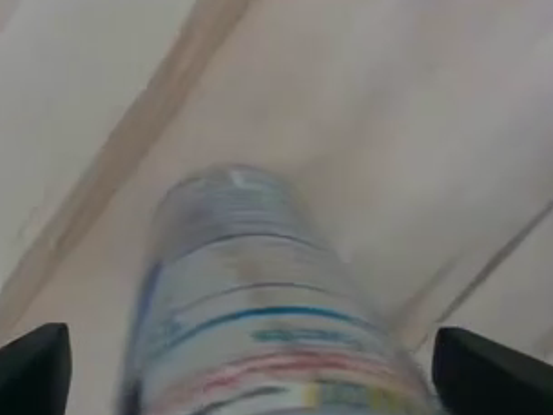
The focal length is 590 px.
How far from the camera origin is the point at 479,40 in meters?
0.186

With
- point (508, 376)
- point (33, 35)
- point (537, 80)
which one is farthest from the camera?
point (537, 80)

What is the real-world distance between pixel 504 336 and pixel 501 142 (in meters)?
0.070

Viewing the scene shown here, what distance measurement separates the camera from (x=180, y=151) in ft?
0.592

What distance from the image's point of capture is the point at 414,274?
0.670ft

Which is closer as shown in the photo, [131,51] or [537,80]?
[131,51]

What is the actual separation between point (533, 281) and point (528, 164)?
0.138 ft

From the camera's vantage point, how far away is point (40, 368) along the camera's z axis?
8.3 centimetres

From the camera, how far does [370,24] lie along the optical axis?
179 mm

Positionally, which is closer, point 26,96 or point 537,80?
point 26,96

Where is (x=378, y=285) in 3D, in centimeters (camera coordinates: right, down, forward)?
(3.4, 2.7, 20.3)

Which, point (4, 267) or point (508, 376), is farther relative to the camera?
point (4, 267)

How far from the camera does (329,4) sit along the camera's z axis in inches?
6.92

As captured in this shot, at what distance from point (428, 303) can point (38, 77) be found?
147 millimetres

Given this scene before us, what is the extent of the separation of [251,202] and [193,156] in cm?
3.5

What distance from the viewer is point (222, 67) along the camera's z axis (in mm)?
176

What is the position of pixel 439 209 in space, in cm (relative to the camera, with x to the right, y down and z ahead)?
(5.2, 0.1, 19.9)

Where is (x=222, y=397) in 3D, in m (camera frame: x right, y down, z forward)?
(-0.007, 0.024, 0.073)

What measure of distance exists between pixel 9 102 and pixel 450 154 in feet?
0.450

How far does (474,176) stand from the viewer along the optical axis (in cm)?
19.8

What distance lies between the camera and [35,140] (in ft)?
0.573

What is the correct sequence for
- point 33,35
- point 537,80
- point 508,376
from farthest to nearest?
point 537,80 → point 33,35 → point 508,376

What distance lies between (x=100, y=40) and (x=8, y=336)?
102 millimetres
